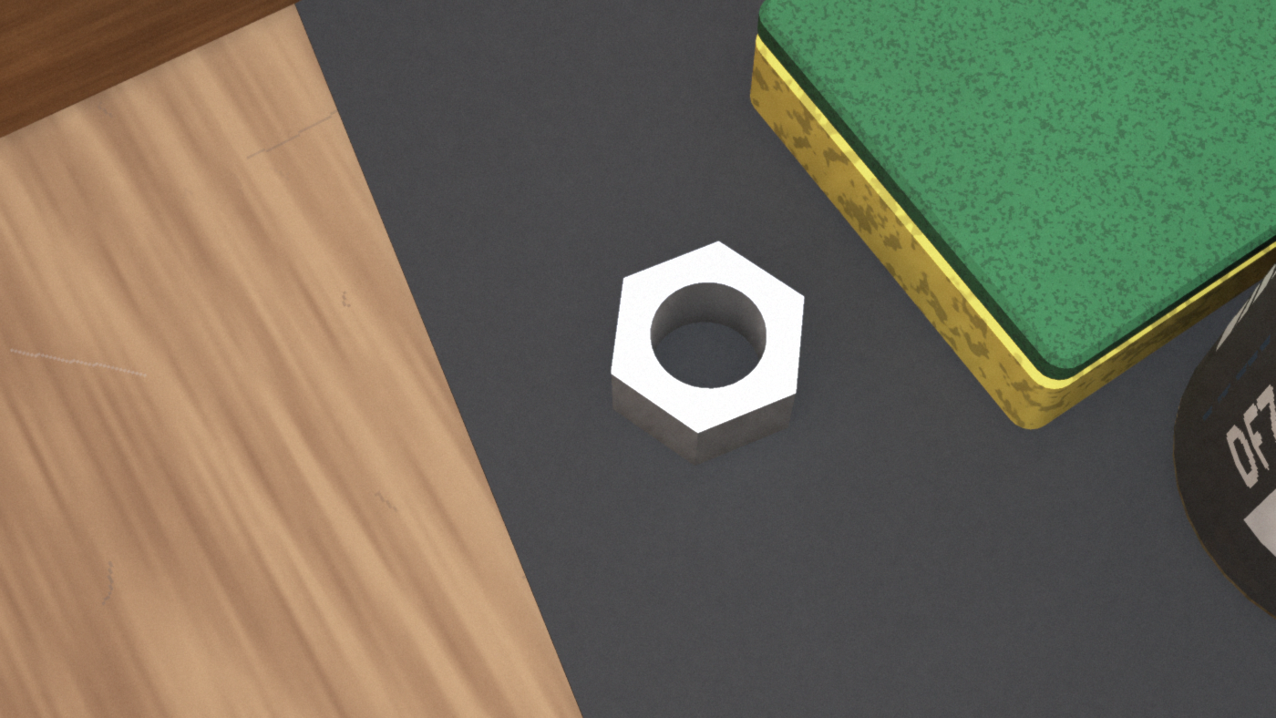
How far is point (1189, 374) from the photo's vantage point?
0.822 ft

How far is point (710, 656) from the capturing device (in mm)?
234

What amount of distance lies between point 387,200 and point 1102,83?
10.8 centimetres

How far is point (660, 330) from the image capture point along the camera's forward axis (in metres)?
0.249

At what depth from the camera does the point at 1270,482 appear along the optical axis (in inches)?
8.27

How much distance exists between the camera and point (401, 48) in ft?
0.897

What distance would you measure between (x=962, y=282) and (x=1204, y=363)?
0.116 feet

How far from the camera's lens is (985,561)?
23.9 centimetres

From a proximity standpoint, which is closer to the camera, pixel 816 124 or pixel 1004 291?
pixel 1004 291

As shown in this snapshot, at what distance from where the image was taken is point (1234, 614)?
0.236m

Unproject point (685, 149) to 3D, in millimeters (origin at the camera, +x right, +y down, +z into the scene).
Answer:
(7, -33, 266)

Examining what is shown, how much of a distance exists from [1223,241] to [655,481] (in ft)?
0.279

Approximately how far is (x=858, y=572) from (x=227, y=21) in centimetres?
13.2

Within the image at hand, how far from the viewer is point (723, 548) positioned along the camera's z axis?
240 millimetres

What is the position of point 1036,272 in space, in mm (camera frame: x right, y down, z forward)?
(54, -12, 229)
